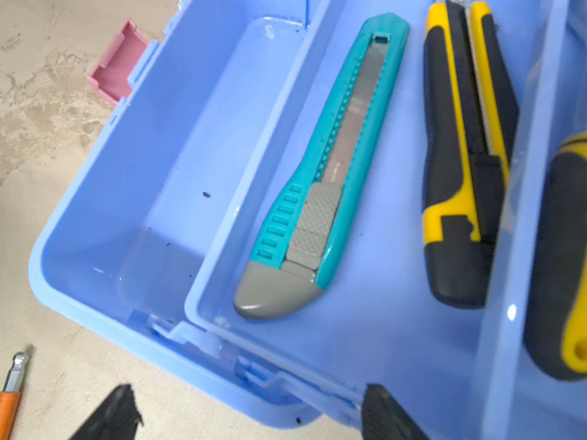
Would swinging the camera left bring the pink latch closer to the middle of the image?
(1) yes
(2) no
-> 1
Suppose I mirror this picture across its vertical axis. Would the pink latch then appear on the right or left?
(1) right
(2) left
-> 1
